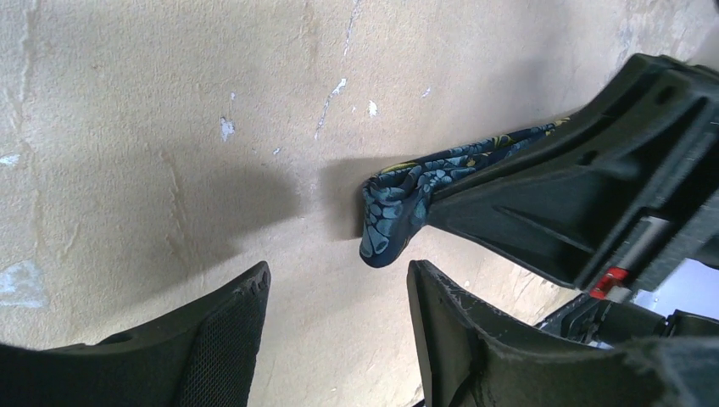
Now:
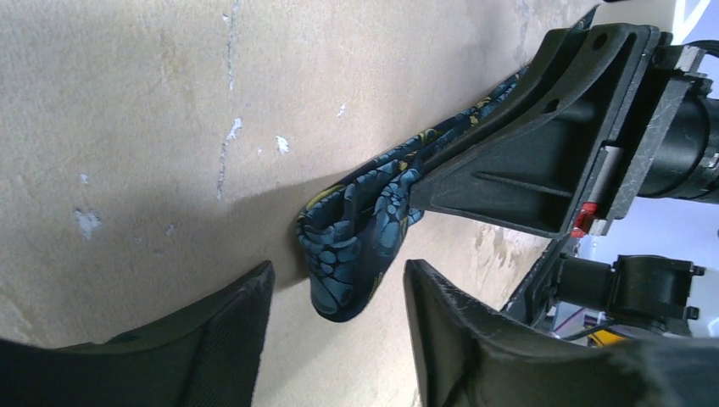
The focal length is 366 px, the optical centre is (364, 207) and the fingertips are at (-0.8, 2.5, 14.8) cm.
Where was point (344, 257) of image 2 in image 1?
[387, 214]
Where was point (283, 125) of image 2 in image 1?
[377, 92]
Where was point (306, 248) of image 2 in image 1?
[364, 198]
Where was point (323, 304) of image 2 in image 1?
[364, 248]
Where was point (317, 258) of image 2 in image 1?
[369, 208]
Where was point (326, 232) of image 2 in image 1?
[383, 191]
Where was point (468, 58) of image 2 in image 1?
[556, 72]
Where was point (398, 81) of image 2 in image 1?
[481, 79]
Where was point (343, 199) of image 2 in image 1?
[407, 174]
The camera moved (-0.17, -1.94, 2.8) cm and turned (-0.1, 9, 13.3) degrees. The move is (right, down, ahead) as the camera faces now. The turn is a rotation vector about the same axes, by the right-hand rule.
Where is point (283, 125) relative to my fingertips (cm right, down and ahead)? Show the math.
Same point in image 1: (377, 92)
Lens distortion: small
With the camera's turn undone = (377, 92) rotated by (0.1, -9, -13.3) degrees = (292, 97)
Disparity in y = 97 − 125 = -28 px
Pixels from centre = 97 − 207 = -110 px
Depth = (focal length × move down − pixels from centre × move ahead) ÷ disparity = (366 × (-1.94) − (-110) × 2.8) ÷ (-28) = (-710.04 − (-308)) ÷ (-28) = -402.04 ÷ (-28) = 14.4 cm
Right of the camera = (x − centre x) × depth ÷ focal length = (283 − 364) × 14.4 ÷ 366 = -3.2 cm
Down from the camera = (y − centre y) × depth ÷ focal length = (125 − 207) × 14.4 ÷ 366 = -3.2 cm
Offset = (right, down, depth) − fingertips = (-3.2, -3.2, 14.4) − (-0.8, 2.5, 14.8) = (-2.4, -5.7, -0.4) cm
If I closed now, would that point be between the fingertips? no
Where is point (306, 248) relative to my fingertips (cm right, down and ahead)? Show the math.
Same point in image 1: (364, 198)
Lens distortion: small
With the camera's turn undone = (364, 198) rotated by (0.1, -9, -13.3) degrees = (304, 204)
Disparity in y = 204 − 248 = -44 px
Pixels from centre = 204 − 207 = -3 px
Depth = (focal length × move down − pixels from centre × move ahead) ÷ disparity = (366 × (-1.94) − (-3) × 2.8) ÷ (-44) = (-710.04 − (-8.4)) ÷ (-44) = -701.64 ÷ (-44) = 15.9 cm
Right of the camera = (x − centre x) × depth ÷ focal length = (306 − 364) × 15.9 ÷ 366 = -2.5 cm
Down from the camera = (y − centre y) × depth ÷ focal length = (248 − 207) × 15.9 ÷ 366 = 1.8 cm
Offset = (right, down, depth) − fingertips = (-2.5, 1.8, 15.9) − (-0.8, 2.5, 14.8) = (-1.7, -0.7, 1.1) cm
If I closed now, would that point be between the fingertips? maybe
